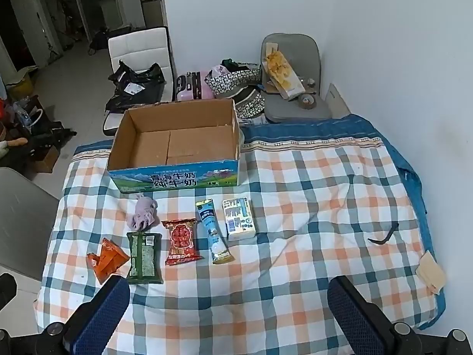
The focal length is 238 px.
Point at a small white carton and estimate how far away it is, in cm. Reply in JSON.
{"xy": [239, 218], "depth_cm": 53.6}
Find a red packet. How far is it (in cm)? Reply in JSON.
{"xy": [181, 241], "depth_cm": 52.7}
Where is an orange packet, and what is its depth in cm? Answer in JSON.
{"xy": [108, 258], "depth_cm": 48.3}
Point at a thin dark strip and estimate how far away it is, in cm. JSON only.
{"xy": [387, 237], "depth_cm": 55.3}
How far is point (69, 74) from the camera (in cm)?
242.7
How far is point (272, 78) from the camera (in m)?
1.235
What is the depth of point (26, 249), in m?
0.698
